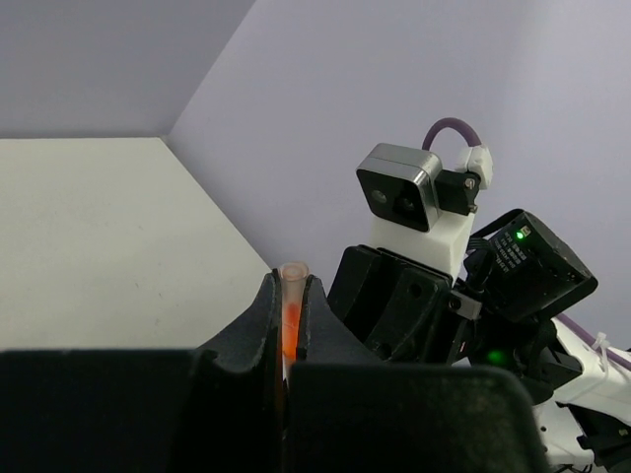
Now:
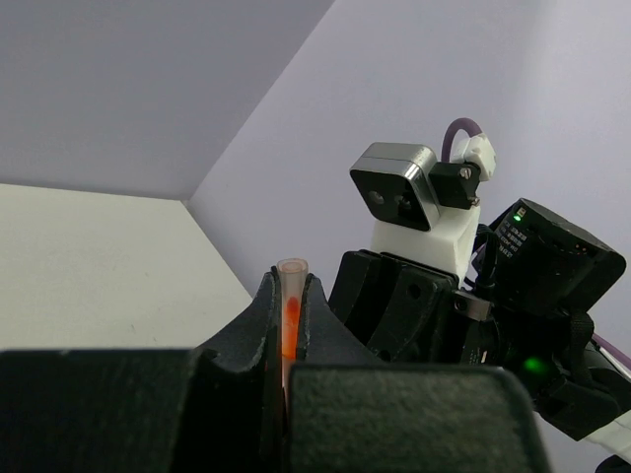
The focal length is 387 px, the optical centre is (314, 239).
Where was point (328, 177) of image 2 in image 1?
[319, 114]
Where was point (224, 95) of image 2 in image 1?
[200, 20]
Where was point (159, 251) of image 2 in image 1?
[148, 201]
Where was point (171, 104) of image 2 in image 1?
[142, 36]
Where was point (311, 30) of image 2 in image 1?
out of view
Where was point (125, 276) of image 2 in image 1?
[121, 233]
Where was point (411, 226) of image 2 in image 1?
moved
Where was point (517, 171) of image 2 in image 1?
[514, 114]
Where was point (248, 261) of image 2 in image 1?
[237, 200]
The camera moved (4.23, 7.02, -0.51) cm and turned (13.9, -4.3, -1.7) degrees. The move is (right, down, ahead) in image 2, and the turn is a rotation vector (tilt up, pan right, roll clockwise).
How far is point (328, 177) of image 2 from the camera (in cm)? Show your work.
Same point in image 1: (319, 114)
Lens distortion: small
Corrected for the turn = (319, 114) rotated by (-13.9, 4.3, 1.7) degrees = (350, 212)
Parallax in y = 212 - 177 = 35 px
Pixels from centre = 212 - 239 = -27 px
Depth = (focal length × move down - pixels from centre × move ahead) / parallax = (387 × 7.02 - (-27) × (-0.51)) / 35 = (2716.74 - 13.77) / 35 = 2702.97 / 35 = 77.2 cm
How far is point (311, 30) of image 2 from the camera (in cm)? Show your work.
Same point in image 1: out of view, so can't triangulate
Depth by eye ≈ 78.7 cm
